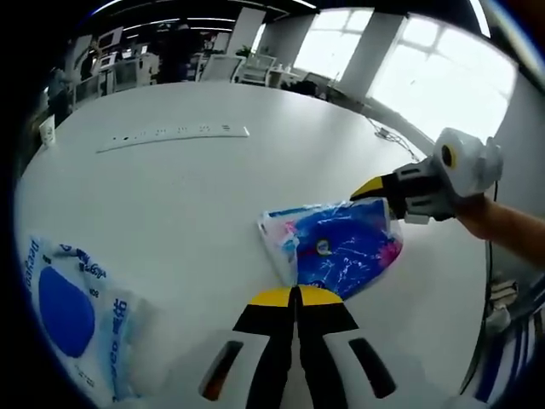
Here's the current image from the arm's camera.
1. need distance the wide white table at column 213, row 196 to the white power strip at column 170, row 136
Around 16.8 cm.
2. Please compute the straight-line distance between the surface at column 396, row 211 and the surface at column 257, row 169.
Around 18.6 cm.
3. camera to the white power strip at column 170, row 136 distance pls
Around 23.6 cm.
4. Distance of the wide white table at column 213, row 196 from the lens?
Around 18.3 cm.
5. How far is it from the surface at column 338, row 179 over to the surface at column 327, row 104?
Around 78.3 cm.
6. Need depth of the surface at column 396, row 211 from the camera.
Around 18.5 cm.
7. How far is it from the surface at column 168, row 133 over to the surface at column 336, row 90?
Around 252.4 cm.
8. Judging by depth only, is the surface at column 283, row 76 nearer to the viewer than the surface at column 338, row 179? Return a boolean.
False
